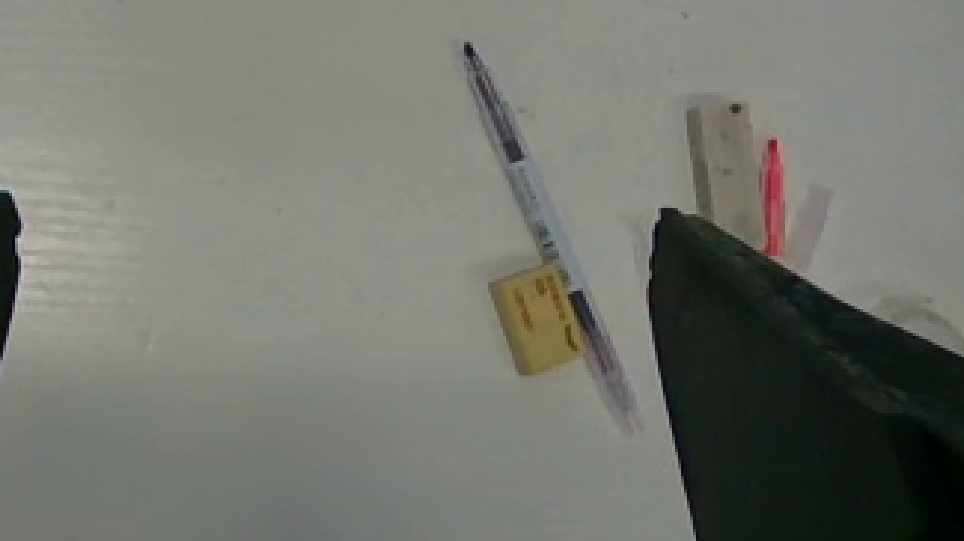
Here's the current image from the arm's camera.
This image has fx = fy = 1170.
Prompt: How far must the jaws travel forward to reach the level of the yellow block?
Response: ~11.2 centimetres

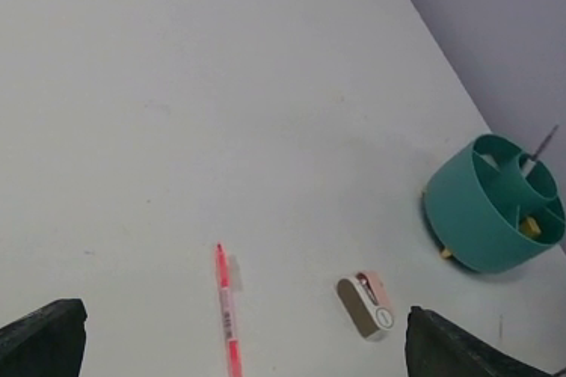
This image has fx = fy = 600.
Prompt: How far must the jaws travel forward to reach the level of the pink-red pen?
Response: ~15.5 centimetres

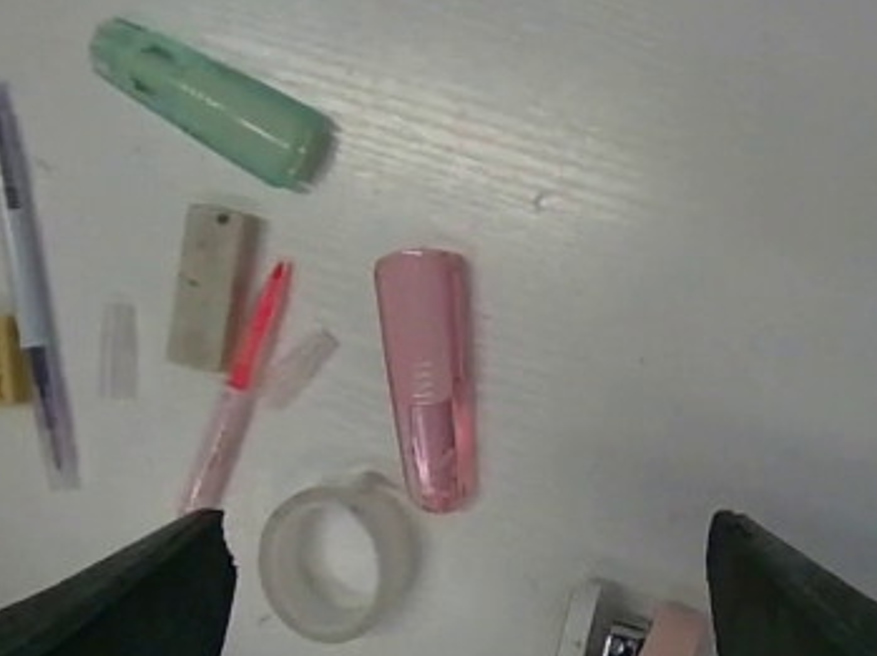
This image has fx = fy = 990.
Prompt: How far must the jaws travel forward to reach the level of the grey pen located at (11,177)?
Response: ~20.2 centimetres

